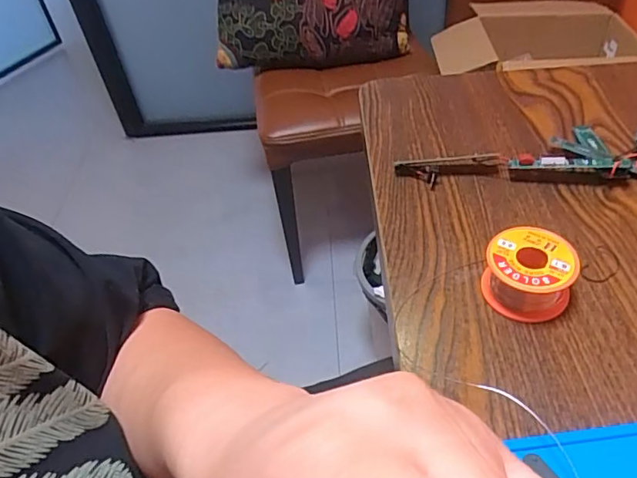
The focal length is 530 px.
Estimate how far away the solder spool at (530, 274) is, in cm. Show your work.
Opposite edges: (482, 274), (580, 274)
Actual size ~ 6.1 cm
Size in pixels = 580 - 482 = 98 px
Depth = focal length * actual size / size in pixels = 530 * 6.1 / 98 = 33.0 cm
